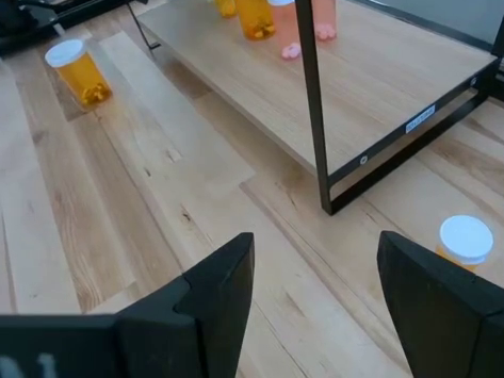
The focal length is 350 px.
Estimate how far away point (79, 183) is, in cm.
35.1
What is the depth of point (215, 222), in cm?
29.4
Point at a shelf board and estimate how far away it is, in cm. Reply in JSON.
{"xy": [393, 65], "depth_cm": 31.4}
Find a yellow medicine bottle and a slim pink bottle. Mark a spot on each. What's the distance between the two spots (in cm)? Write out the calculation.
Yellow medicine bottle: at (66, 58), depth ≈ 39.0 cm
Slim pink bottle: at (279, 17), depth ≈ 32.0 cm
Offset across the image ≈ 24.4 cm
Depth offset = 39.0 − 32.0 = 7.0 cm
Total distance = √(offset across the image² + depth offset²) = √(24.4² + 7.0²) = 25.4 cm
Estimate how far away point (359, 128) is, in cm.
27.2
